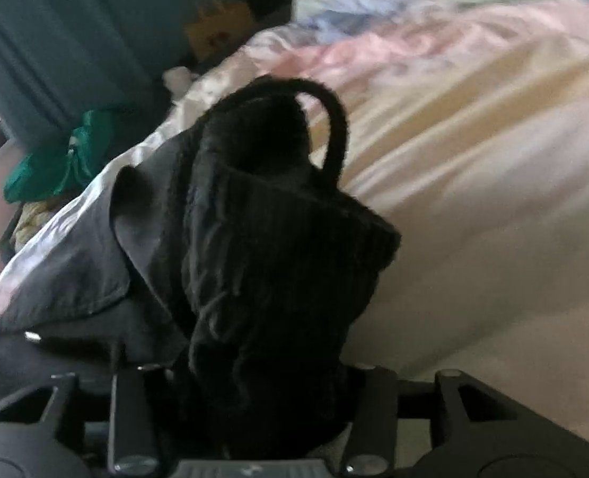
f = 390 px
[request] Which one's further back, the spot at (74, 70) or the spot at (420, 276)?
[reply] The spot at (74, 70)
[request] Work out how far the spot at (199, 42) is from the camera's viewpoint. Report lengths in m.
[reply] Around 1.33m
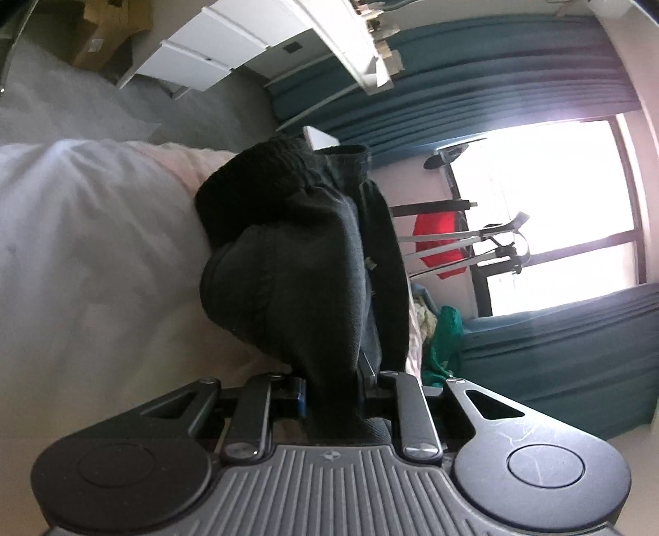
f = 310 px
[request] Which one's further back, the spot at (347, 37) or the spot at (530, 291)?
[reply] The spot at (530, 291)
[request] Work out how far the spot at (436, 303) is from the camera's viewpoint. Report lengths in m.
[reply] Around 1.81m
